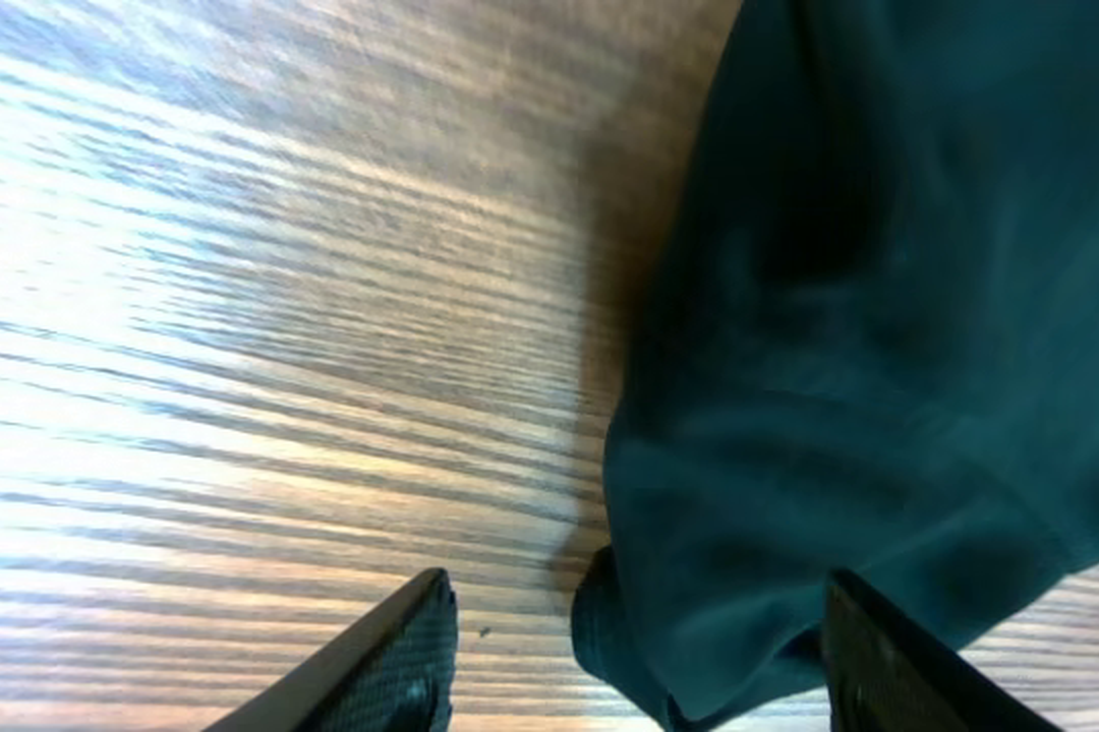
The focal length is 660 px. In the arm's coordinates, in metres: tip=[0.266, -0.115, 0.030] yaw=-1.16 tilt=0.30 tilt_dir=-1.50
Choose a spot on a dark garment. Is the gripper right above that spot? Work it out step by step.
Dark garment: at (957, 403)
Spot straight below the gripper: (576, 423)
Gap right in the image ≈ 0.087 m
Gap up in the image ≈ -0.007 m (as if seen from straight overhead; perspective puts the point's pixel above the landing spot)
Image right, in the arm's axes = (cos(yaw), sin(yaw)) = (cos(-1.16), sin(-1.16)) = (0.399, -0.917)
Image up, in the arm's axes = (-sin(yaw), cos(yaw)) = (0.917, 0.399)
Move = gap right × image right + gap up × image up = 0.087 × (0.399, -0.917) + (-0.007) × (0.917, 0.399) = (0.028, -0.083) m
Target = tip + move = (0.266, -0.115) + (0.028, -0.083) = (0.294, -0.198) m
Length of the move = √(0.028² + (-0.083)²) = 0.088 m
Lined up (within 0.02 m)? 0.088 ≥ 0.02, so no
